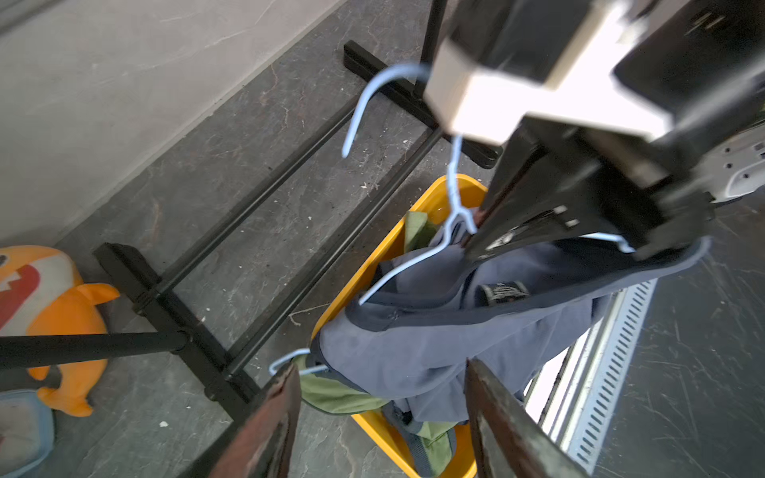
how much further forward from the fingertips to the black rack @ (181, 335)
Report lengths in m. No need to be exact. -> The black rack @ (181, 335) is 0.20 meters ahead.
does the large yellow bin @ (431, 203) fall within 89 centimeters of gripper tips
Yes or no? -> Yes
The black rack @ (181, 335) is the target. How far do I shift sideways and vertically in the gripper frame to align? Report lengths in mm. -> The alignment correction needed for the black rack @ (181, 335) in the gripper's frame is 271 millimeters left and 197 millimeters down.
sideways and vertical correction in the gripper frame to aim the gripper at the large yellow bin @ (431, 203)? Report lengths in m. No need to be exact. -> It's 0.09 meters right and 0.08 meters down in the gripper's frame.
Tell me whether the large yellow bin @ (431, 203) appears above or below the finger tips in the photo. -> The large yellow bin @ (431, 203) appears above the finger tips in the photo.
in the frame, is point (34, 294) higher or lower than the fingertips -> In the frame, point (34, 294) appears higher than the fingertips.
